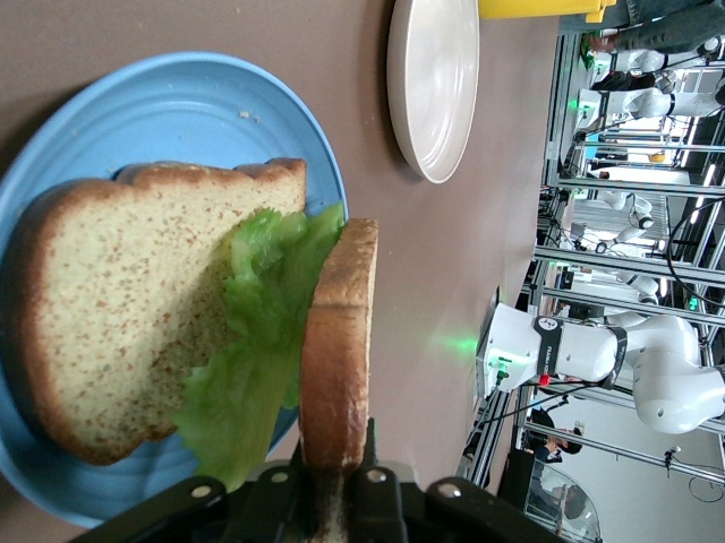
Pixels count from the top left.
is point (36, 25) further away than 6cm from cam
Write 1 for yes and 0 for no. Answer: 1
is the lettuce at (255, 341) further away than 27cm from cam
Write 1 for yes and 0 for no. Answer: 0
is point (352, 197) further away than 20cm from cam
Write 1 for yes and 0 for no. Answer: 1
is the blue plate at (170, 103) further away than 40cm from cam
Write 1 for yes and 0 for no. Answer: 0
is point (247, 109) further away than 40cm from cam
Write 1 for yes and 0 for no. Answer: 0
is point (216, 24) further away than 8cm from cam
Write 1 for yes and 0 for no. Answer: 1
